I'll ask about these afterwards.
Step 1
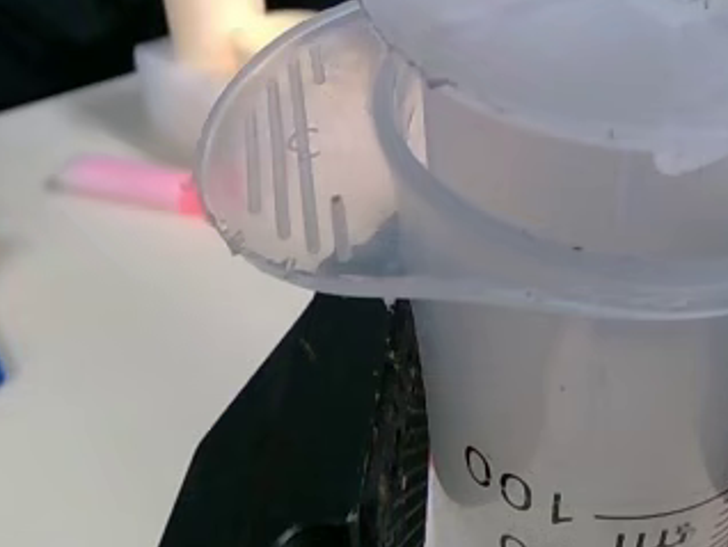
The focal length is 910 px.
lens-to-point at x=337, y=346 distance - 7 centimeters
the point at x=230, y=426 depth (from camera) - 7 centimeters
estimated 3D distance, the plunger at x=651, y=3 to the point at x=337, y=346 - 4 centimeters
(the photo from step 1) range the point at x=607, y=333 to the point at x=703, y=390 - 1 centimeter
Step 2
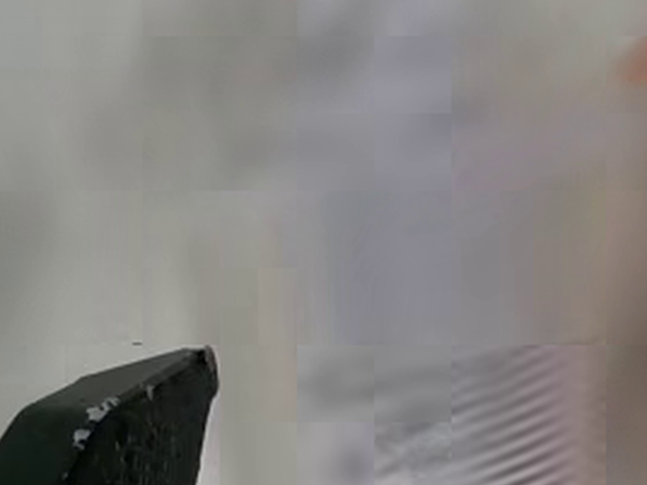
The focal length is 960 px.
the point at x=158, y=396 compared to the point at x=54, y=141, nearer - the point at x=158, y=396
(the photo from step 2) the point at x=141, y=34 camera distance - 16 centimeters
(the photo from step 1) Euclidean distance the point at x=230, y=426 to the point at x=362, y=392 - 1 centimeter
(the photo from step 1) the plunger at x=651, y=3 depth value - 6 centimeters
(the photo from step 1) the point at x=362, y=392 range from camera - 7 centimeters
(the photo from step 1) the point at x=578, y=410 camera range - 7 centimeters
